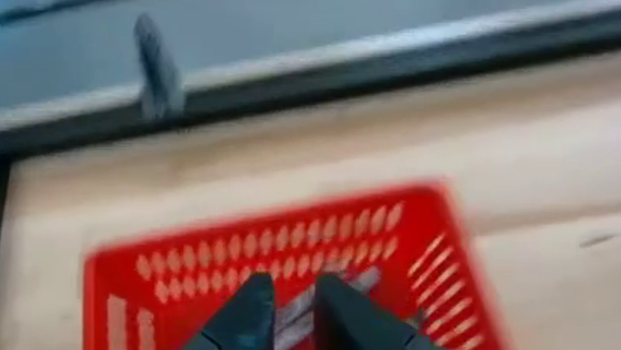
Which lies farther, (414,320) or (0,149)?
(0,149)

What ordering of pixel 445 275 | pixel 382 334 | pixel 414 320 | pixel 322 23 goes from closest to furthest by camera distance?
pixel 382 334, pixel 445 275, pixel 414 320, pixel 322 23

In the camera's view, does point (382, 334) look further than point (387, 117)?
No

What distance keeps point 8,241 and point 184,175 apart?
110 mm

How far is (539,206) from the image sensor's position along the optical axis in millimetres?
259

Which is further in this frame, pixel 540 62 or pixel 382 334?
pixel 540 62

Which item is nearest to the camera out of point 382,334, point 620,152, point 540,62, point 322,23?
point 382,334

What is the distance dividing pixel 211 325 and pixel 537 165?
0.24 metres

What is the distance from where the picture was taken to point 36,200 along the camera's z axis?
27.6cm

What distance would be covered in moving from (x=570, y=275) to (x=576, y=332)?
27 millimetres

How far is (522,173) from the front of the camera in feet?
0.88

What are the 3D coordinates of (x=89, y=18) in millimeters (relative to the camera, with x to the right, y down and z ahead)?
(-788, -558, 1693)

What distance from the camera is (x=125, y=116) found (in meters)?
0.28

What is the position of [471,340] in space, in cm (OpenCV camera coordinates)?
(5.9, 6.1, 18.3)

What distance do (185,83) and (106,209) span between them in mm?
90

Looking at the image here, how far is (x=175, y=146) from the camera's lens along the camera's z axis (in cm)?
29.1

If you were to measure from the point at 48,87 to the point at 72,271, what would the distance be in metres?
1.51

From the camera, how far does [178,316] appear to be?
9.10 inches

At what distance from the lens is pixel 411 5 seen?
1.60m

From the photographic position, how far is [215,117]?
0.29 metres

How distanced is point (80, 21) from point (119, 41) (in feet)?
0.69

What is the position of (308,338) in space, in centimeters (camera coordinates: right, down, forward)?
(-0.1, 7.7, 22.4)

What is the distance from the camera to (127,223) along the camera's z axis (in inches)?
10.47
